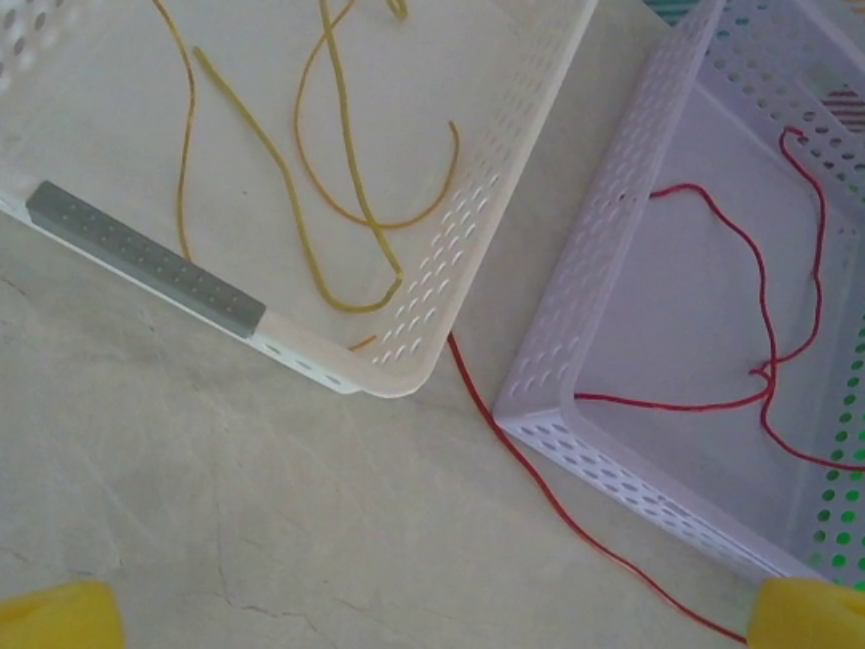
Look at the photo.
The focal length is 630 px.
The gripper-frame move from the fingertips to the grey dimpled bar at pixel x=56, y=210 is 11.9 cm left, 3.3 cm up and 13.3 cm forward.
In this image, the white basket at pixel x=56, y=85 sits on the gripper's left.
Along the camera's viewing axis, the white basket at pixel x=56, y=85 is 27.6 cm out.
